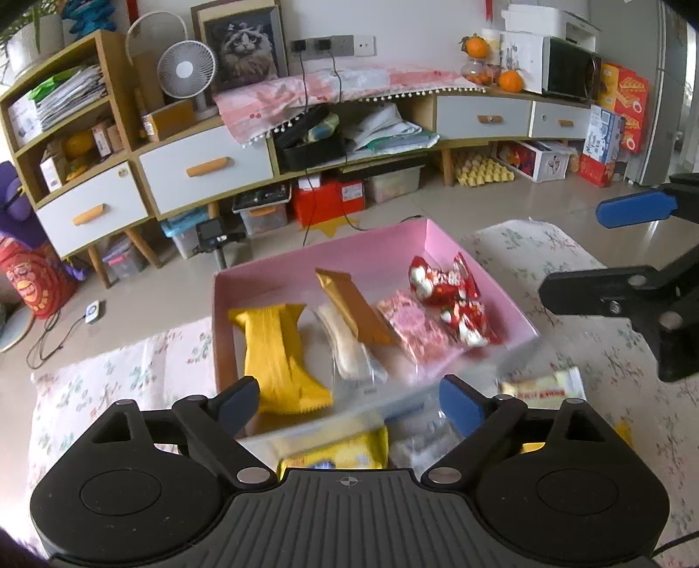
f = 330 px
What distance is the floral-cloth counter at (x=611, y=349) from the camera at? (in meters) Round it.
approx. 0.26 meters

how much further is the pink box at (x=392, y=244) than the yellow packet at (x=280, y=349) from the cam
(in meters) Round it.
approx. 0.13 meters

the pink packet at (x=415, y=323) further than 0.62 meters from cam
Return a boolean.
false

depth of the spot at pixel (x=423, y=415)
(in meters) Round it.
approx. 0.23 meters

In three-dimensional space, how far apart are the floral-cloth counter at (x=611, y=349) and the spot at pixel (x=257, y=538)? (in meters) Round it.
approx. 0.36 meters

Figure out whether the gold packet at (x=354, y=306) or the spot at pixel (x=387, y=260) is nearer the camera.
the gold packet at (x=354, y=306)

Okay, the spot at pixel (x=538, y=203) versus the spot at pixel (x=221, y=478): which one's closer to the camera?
the spot at pixel (x=221, y=478)

